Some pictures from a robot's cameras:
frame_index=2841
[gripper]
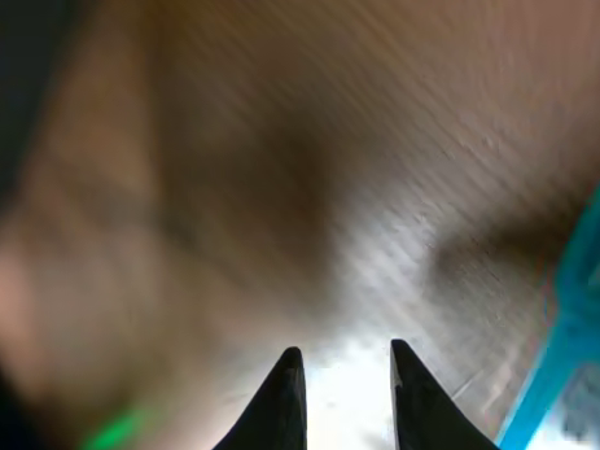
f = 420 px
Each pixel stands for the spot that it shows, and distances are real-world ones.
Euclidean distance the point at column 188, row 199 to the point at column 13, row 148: 10.6 centimetres.
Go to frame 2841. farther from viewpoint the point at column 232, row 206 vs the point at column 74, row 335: The point at column 74, row 335.
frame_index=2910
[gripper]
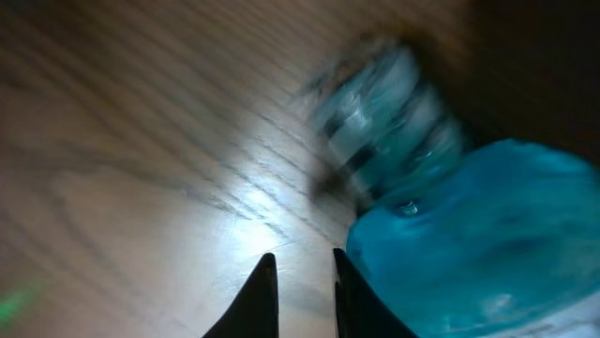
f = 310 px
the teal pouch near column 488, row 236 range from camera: 10.0 centimetres.
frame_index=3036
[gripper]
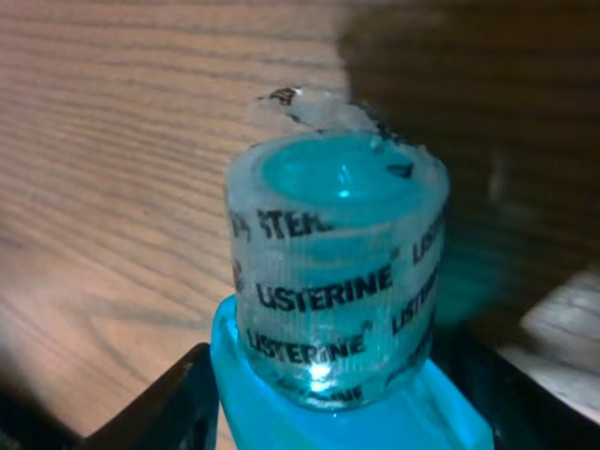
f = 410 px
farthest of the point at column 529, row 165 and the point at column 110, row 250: The point at column 110, row 250.
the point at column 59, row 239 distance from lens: 17.0 centimetres.
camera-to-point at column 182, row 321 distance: 14.8 centimetres.
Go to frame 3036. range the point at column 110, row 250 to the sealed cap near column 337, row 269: 11.8 centimetres.
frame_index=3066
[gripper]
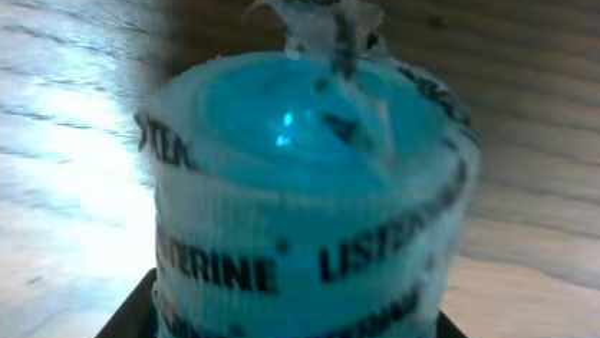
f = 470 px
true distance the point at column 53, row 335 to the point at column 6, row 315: 1.2 centimetres.
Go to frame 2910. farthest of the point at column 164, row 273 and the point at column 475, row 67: The point at column 164, row 273.
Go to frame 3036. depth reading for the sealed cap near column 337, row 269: 5.9 centimetres.
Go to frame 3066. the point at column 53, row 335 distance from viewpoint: 11.3 centimetres.
